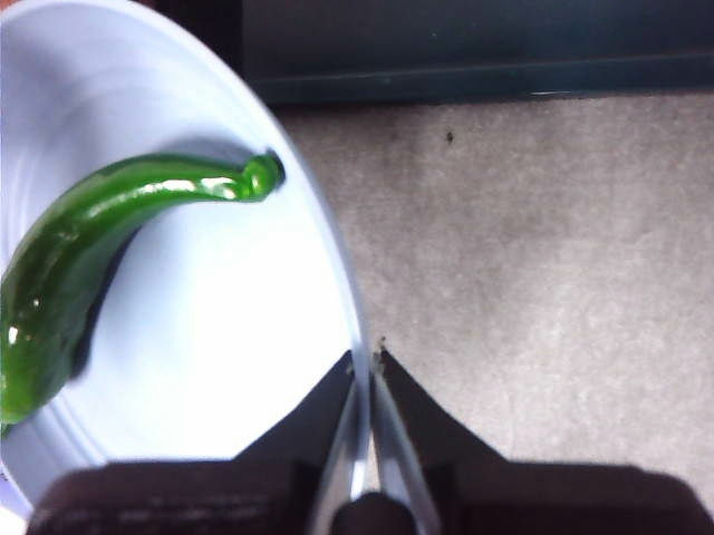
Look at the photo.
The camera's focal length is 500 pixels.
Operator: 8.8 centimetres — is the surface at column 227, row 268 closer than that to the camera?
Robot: No
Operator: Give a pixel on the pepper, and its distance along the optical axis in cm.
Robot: column 100, row 245, 16.7 centimetres
